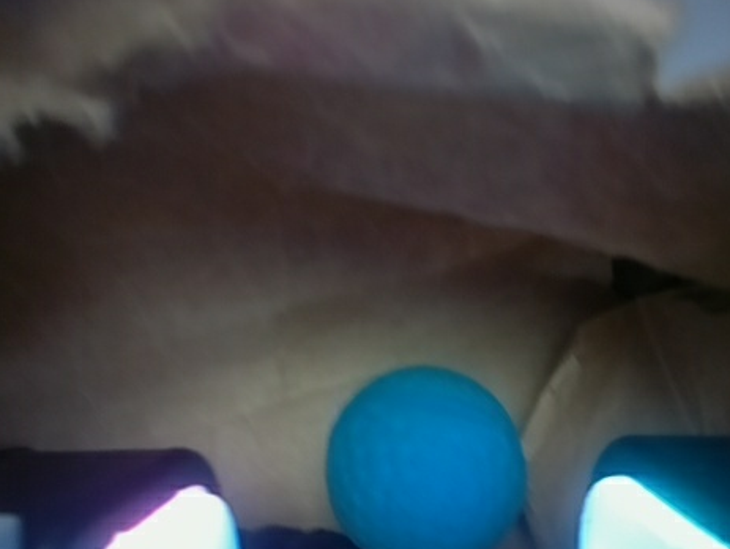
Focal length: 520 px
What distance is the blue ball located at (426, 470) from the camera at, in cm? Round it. Approximately 9 cm.
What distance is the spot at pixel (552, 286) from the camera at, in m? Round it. Roughly 0.14 m from the viewpoint.
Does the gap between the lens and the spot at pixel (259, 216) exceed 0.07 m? Yes.
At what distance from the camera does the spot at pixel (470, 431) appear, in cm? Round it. The camera is 9 cm from the spot at pixel (470, 431).
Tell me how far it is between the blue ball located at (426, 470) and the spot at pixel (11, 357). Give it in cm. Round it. Best guess: 9 cm.
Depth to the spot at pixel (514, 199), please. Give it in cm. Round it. Somewhere near 8 cm.
